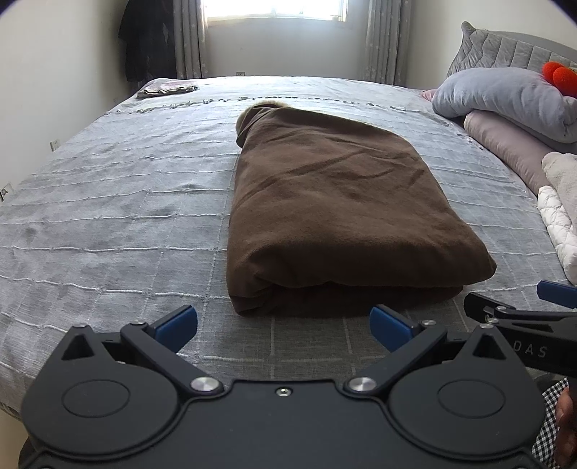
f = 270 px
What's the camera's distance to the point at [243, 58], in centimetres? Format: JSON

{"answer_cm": 201.5}

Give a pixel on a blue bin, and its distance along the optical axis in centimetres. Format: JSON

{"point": null, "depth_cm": null}

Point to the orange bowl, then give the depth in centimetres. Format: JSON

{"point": null, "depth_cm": null}

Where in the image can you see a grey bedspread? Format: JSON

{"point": [119, 202]}

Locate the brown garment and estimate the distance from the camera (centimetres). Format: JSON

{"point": [339, 206], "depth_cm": 24.5}

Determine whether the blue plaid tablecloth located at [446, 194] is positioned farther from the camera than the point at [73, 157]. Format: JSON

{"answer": null}

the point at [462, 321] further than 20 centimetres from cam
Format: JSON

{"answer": true}

